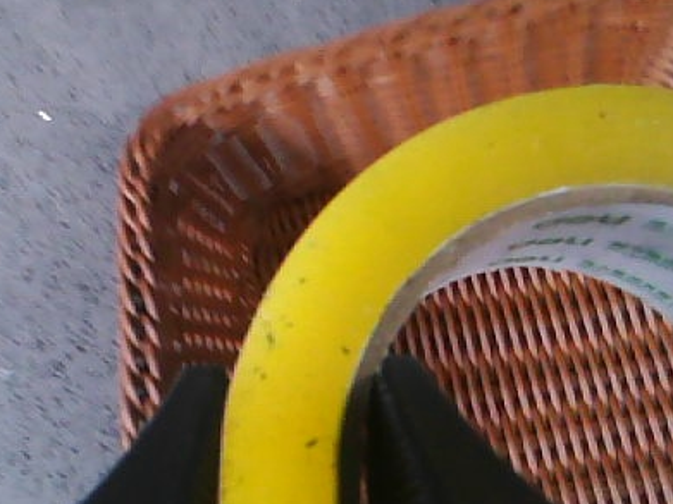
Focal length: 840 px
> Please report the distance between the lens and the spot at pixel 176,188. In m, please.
0.330m.
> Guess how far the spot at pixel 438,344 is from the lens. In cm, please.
32.0cm.
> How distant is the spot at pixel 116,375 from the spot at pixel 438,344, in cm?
14.0cm.
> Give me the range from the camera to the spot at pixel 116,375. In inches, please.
14.3in.
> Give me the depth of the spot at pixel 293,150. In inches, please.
13.8in.
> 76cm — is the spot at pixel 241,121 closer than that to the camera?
Yes.
